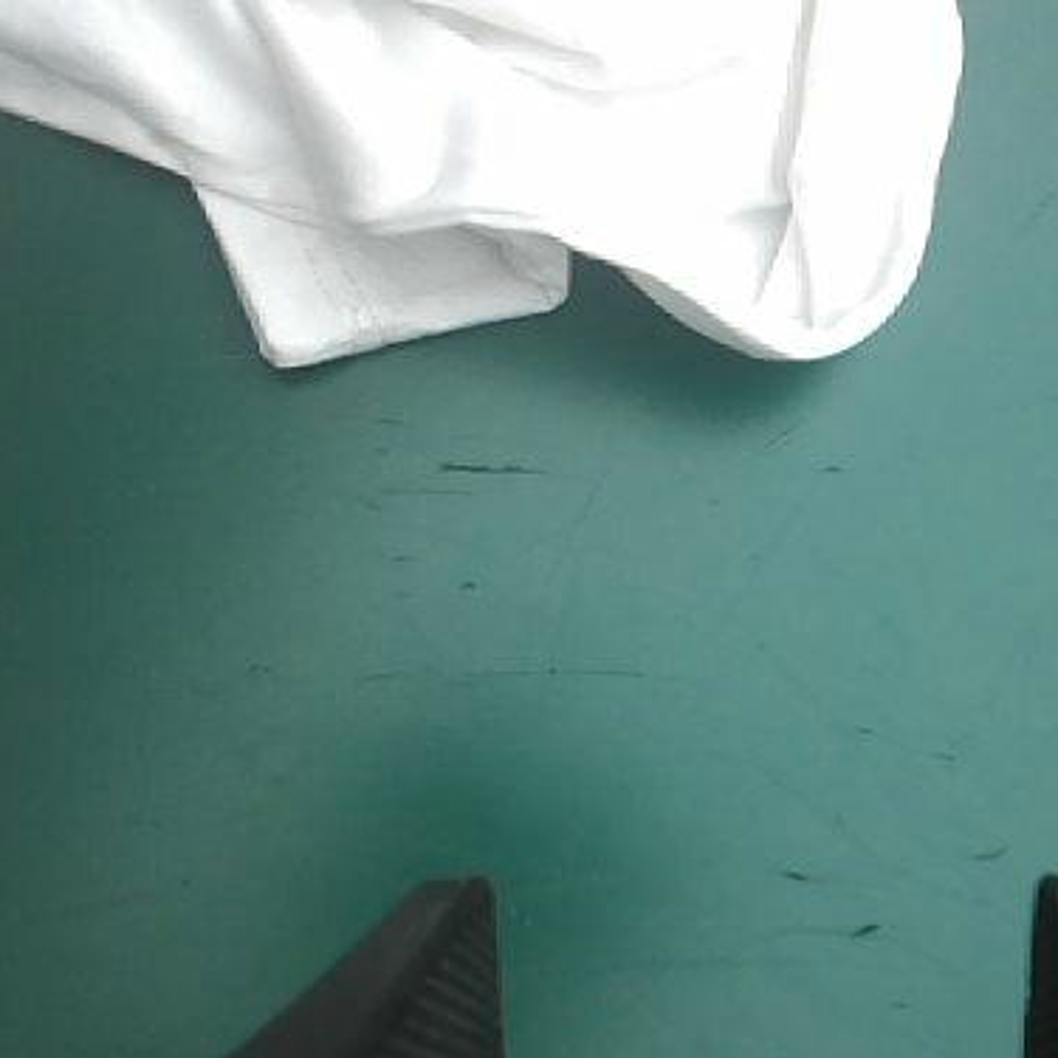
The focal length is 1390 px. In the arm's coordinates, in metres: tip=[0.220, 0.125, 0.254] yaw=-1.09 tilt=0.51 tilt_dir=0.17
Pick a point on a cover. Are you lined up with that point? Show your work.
Cover: pixel (658, 156)
Going straight down, the gripper lands at: (597, 863)
Error right in the image ≈ 0.008 m
Error up in the image ≈ 0.156 m
Image right, in the arm's axes = (cos(yaw), sin(yaw)) = (cos(-1.09), sin(-1.09)) = (0.462, -0.887)
Image up, in the arm's axes = (-sin(yaw), cos(yaw)) = (0.887, 0.462)
Move = error right × image right + error up × image up = 0.008 × (0.462, -0.887) + 0.156 × (0.887, 0.462) = (0.142, 0.065) m
Target = tip + move = (0.220, 0.125) + (0.142, 0.065) = (0.362, 0.190) m
Length of the move = √(0.142² + 0.065²) = 0.156 m
Lined up (within 0.02 m)? 0.156 ≥ 0.02, so no
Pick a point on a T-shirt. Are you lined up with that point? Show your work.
T-shirt: pixel (543, 139)
Going straight down, the gripper lands at: (597, 863)
Error right in the image ≈ -0.018 m
Error up in the image ≈ 0.156 m
Image right, in the arm's axes = (cos(yaw), sin(yaw)) = (cos(-1.09), sin(-1.09)) = (0.462, -0.887)
Image up, in the arm's axes = (-sin(yaw), cos(yaw)) = (0.887, 0.462)
Move = error right × image right + error up × image up = -0.018 × (0.462, -0.887) + 0.156 × (0.887, 0.462) = (0.130, 0.088) m
Target = tip + move = (0.220, 0.125) + (0.130, 0.088) = (0.350, 0.213) m
Length of the move = √(0.130² + 0.088²) = 0.157 m
Lined up (within 0.02 m)? 0.157 ≥ 0.02, so no
